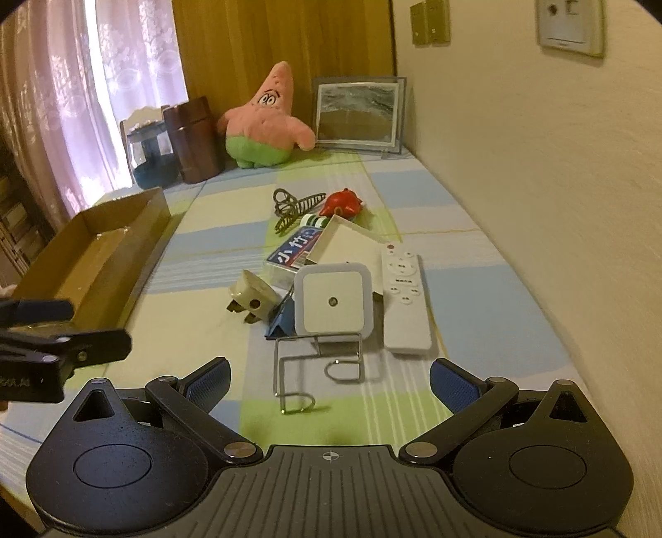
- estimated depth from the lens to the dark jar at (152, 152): 61 centimetres
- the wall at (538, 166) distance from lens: 24 centimetres
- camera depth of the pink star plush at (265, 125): 56 centimetres
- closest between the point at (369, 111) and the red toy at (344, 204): The red toy at (344, 204)
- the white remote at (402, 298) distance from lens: 28 centimetres
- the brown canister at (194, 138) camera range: 58 centimetres
